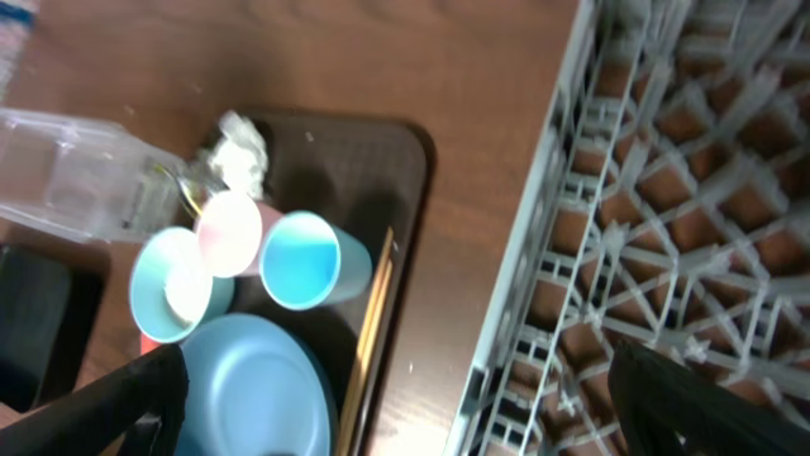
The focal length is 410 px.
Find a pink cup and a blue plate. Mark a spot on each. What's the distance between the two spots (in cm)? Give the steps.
Pink cup: at (237, 219), depth ≈ 37.4 cm
Blue plate: at (260, 407), depth ≈ 41.4 cm
Gap across the image ≈ 18.9 cm
Depth gap = 41.4 − 37.4 = 4.0 cm
Distance = √(gap across the image² + depth gap²) = √(18.9² + 4.0²) = 19.3 cm
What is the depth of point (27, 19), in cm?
75.4
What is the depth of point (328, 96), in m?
0.462
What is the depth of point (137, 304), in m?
0.448
